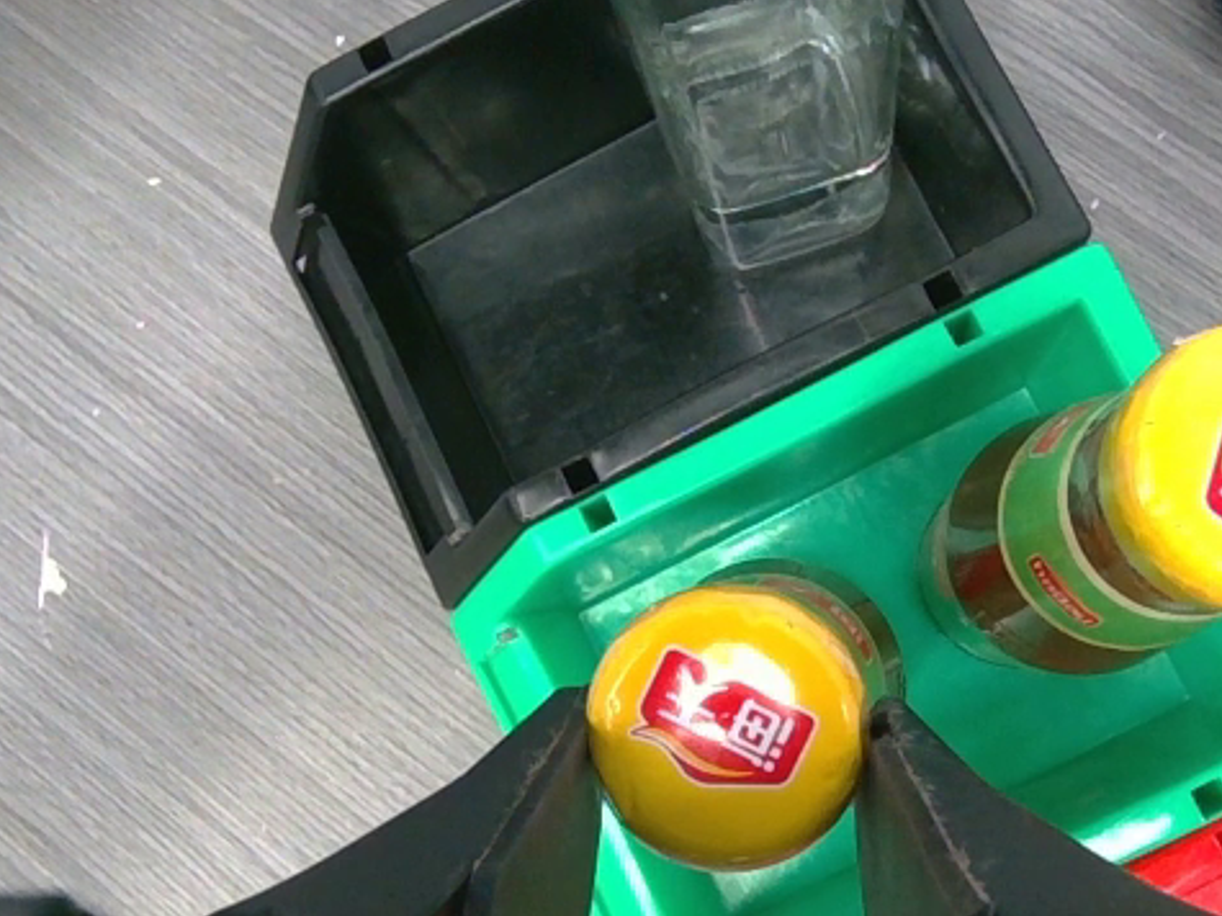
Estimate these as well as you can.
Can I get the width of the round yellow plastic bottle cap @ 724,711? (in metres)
0.031 metres
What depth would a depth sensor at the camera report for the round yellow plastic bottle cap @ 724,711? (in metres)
0.125 metres
